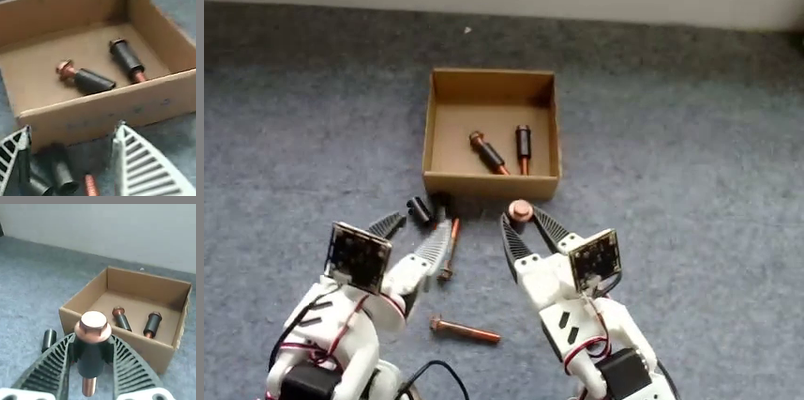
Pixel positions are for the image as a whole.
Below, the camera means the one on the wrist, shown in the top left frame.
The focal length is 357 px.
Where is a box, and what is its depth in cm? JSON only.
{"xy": [114, 109], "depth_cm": 26.4}
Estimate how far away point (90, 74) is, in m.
0.31
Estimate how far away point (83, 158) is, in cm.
27.7
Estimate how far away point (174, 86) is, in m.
0.27
